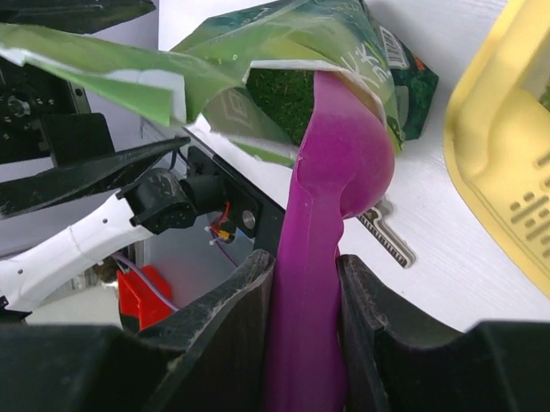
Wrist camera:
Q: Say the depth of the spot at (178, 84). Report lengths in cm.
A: 19.3 cm.
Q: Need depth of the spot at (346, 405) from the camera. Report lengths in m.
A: 0.093 m.
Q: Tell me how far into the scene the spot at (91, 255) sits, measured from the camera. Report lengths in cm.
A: 54.6 cm.
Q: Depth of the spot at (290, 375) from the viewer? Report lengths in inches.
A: 3.7 in.
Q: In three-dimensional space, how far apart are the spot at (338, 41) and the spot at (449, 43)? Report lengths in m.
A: 0.133 m.
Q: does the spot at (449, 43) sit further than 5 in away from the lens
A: Yep.
